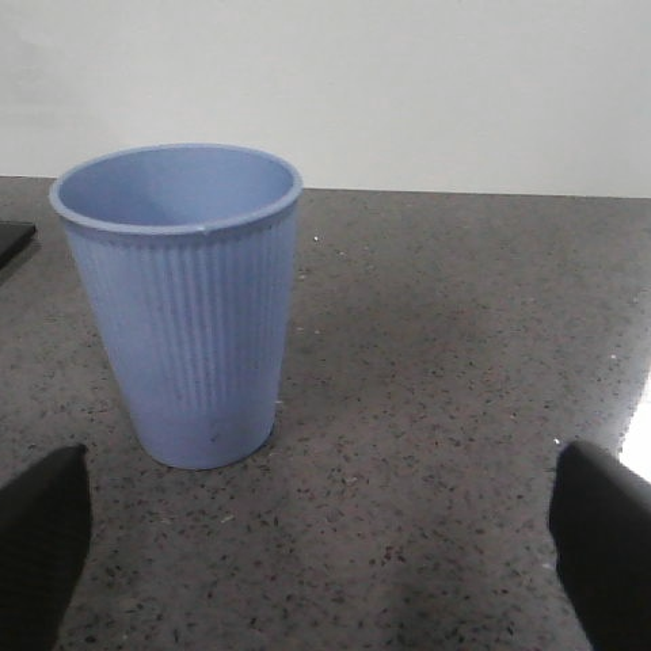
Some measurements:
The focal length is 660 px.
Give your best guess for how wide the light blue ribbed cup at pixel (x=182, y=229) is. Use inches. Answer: 2.8 in.
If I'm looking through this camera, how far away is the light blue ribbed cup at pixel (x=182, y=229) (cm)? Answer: 19.6 cm.
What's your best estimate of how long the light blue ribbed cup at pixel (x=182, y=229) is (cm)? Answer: 12.2 cm.
